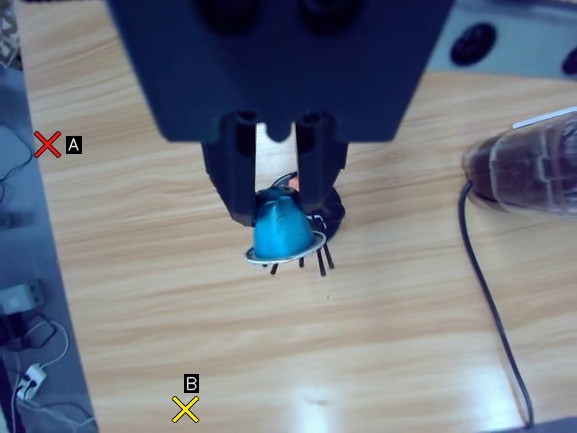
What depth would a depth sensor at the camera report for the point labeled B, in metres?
0.410
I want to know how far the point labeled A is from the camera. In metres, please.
0.414
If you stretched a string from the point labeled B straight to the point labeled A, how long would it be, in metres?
0.465
